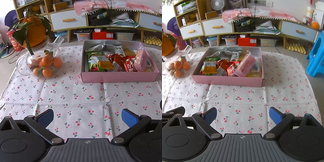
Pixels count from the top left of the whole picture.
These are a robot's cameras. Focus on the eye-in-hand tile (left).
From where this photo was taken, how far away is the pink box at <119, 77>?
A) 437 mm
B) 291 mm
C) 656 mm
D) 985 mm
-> B
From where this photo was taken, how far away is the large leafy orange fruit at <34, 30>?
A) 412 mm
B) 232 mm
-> B
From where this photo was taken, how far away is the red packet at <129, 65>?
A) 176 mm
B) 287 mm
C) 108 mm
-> B
